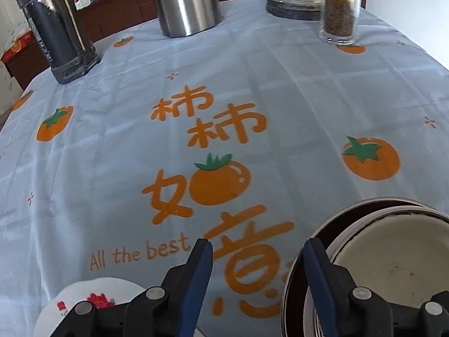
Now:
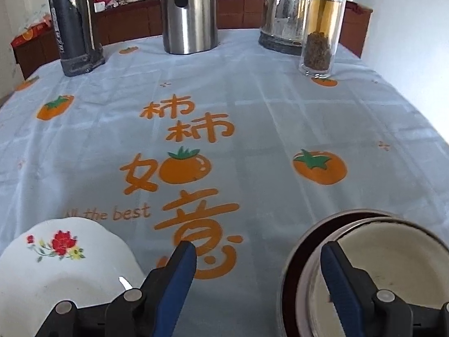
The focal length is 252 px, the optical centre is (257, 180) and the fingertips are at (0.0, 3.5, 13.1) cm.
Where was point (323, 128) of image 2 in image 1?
[364, 108]
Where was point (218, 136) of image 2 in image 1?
[249, 133]
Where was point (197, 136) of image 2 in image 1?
[225, 136]
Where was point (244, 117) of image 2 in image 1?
[274, 105]
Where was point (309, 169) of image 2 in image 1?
[360, 162]
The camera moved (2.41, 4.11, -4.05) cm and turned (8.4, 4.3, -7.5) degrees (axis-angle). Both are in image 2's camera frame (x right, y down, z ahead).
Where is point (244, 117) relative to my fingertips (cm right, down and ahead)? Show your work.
In image 1: (274, 105)
Lens distortion: small
Corrected for the turn = (274, 105) rotated by (-8.4, -4.3, 7.5) degrees = (262, 145)
Disparity in y = 145 - 117 = 28 px
Pixels from centre = 145 - 180 = -35 px
Depth = (focal length × move down - pixels from centre × move ahead) / disparity = (252 × 4.11 - (-35) × (-4.05)) / 28 = (1035.72 - 141.75) / 28 = 893.97 / 28 = 31.9 cm
Right of the camera = (x - centre x) × depth / focal length = (244 - 257) × 31.9 / 252 = -1.6 cm
Down from the camera = (y - centre y) × depth / focal length = (117 - 180) × 31.9 / 252 = -8.0 cm
Offset = (right, down, depth) - fingertips = (-1.6, -8.0, 31.9) - (0.0, 3.5, 13.1) = (-1.6, -11.5, 18.8) cm
If I closed now, would that point be between the fingertips? no
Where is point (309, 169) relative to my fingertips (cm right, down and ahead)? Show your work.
In image 1: (360, 162)
Lens distortion: small
Corrected for the turn = (360, 162) rotated by (-8.4, -4.3, 7.5) degrees = (338, 211)
Disparity in y = 211 - 169 = 42 px
Pixels from centre = 211 - 180 = 31 px
Depth = (focal length × move down - pixels from centre × move ahead) / disparity = (252 × 4.11 - 31 × (-4.05)) / 42 = (1035.72 - (-125.55)) / 42 = 1161.27 / 42 = 27.6 cm
Right of the camera ≈ 5.8 cm
Down from the camera ≈ -1.3 cm
Offset = (right, down, depth) - fingertips = (5.8, -1.3, 27.6) - (0.0, 3.5, 13.1) = (5.8, -4.8, 14.5) cm
If I closed now, would that point be between the fingertips? no
